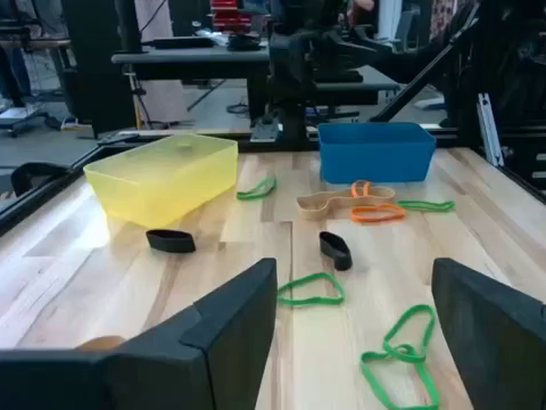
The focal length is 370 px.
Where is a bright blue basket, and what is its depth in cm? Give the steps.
Pixel: (371, 152)
Edge pixels: (321, 153), (432, 153)
Span in pixels = 432 - 321 = 111 px
True span ≈ 17.8 cm
Depth = focal length × true span / span in pixels = 370 × 17.8 / 111 = 59.3 cm
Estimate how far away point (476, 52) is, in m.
0.673
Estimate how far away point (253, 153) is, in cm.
72.5
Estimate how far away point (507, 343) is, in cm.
7.0
